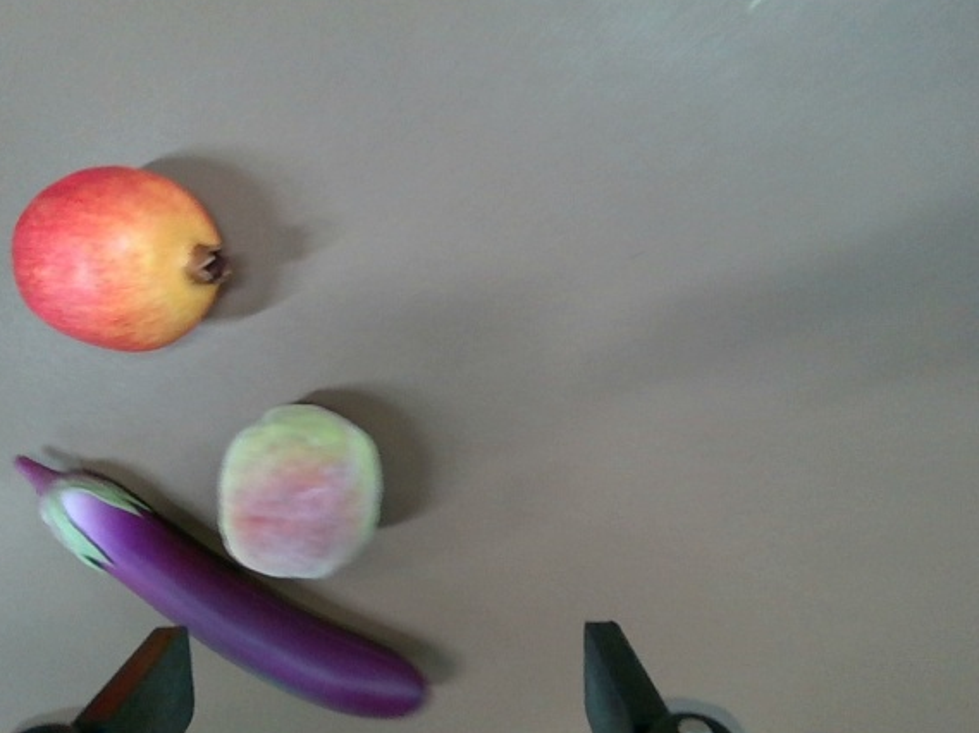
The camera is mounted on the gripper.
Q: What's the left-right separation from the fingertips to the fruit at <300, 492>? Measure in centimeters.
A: left 4 centimeters
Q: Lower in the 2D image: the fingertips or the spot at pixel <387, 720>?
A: the spot at pixel <387, 720>
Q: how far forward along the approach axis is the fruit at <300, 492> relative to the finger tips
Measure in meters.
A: about 0.11 meters
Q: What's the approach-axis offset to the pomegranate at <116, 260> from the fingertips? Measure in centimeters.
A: about 10 centimeters
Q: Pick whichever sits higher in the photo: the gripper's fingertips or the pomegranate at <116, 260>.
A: the pomegranate at <116, 260>
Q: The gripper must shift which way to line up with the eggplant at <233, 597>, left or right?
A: left
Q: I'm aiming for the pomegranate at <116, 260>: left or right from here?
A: left
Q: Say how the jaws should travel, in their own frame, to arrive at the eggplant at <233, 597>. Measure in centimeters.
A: left 9 centimeters / down 6 centimeters / forward 16 centimeters
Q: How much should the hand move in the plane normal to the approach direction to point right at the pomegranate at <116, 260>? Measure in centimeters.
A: left 11 centimeters / up 10 centimeters
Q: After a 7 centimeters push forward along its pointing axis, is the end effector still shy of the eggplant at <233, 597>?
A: yes
